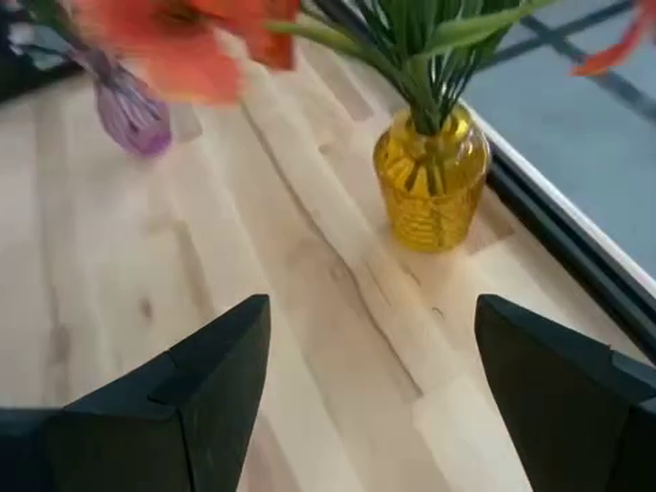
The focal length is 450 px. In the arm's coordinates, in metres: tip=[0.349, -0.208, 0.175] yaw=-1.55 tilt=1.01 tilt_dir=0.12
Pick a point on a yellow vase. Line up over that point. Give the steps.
Yellow vase: at (433, 178)
Spot straight below the gripper: (407, 461)
Error right in the picture ≈ 0.029 m
Error up in the picture ≈ 0.136 m
Picture right, in the arm's axes = (cos(yaw), sin(yaw)) = (cos(-1.55), sin(-1.55)) = (0.021, -1.000)
Picture up, in the arm's axes = (-sin(yaw), cos(yaw)) = (1.000, 0.021)
Move = error right × picture right + error up × picture up = 0.029 × (0.021, -1.000) + 0.136 × (1.000, 0.021) = (0.137, -0.026) m
Goal = tip + move = (0.349, -0.208) + (0.137, -0.026) = (0.486, -0.234) m
Distance to move = √(0.137² + (-0.026)²) = 0.139 m
Lined up already (within 0.02 m)? 0.139 ≥ 0.02, so no
